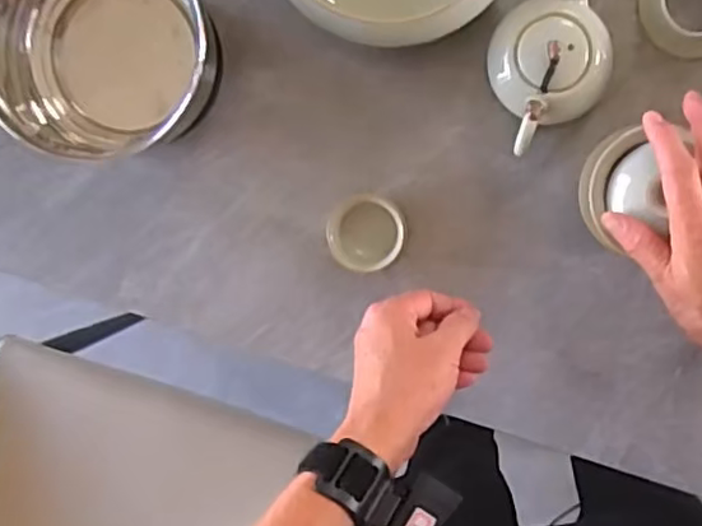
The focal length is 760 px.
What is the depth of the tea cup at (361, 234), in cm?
59.6
